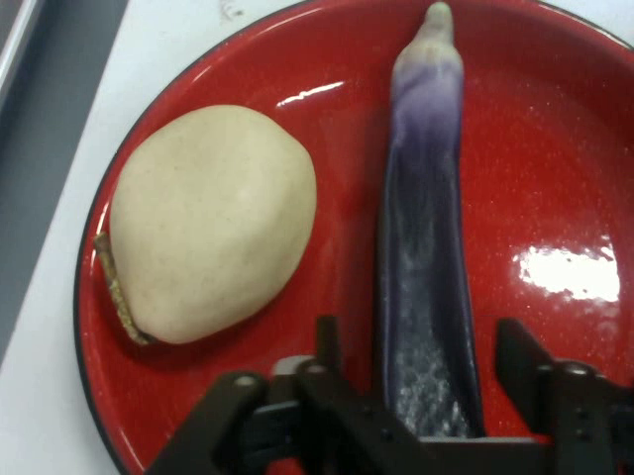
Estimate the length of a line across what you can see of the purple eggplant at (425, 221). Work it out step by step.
Physical size ≈ 3.1 cm
Endpoints: (379, 224), (461, 219)
Apparent size = √((461 - 379)² + (224 - 219)²) = 82 px
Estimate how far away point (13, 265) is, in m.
0.301
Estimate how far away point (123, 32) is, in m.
0.308
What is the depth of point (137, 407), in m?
0.211
